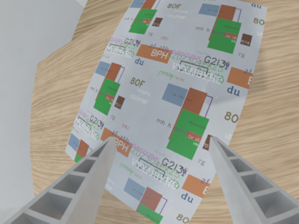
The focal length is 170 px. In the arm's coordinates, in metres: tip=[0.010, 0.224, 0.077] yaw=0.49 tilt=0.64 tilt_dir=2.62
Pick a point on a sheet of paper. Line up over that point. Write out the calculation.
Sheet of paper: at (169, 97)
Going straight down, the gripper lands at: (184, 142)
Offset right in the picture ≈ -0.017 m
Offset up in the picture ≈ 0.050 m
Picture right, in the arm's axes = (cos(yaw), sin(yaw)) = (cos(0.49), sin(0.49)) = (0.882, 0.471)
Picture up, in the arm's axes = (-sin(yaw), cos(yaw)) = (-0.471, 0.882)
Move = offset right × picture right + offset up × picture up = -0.017 × (0.882, 0.471) + 0.050 × (-0.471, 0.882) = (-0.039, 0.036) m
Target = tip + move = (0.010, 0.224) + (-0.039, 0.036) = (-0.029, 0.260) m
Distance to move = √((-0.039)² + 0.036²) = 0.053 m
Lined up to begin with (within 0.02 m)? 0.053 ≥ 0.02, so no
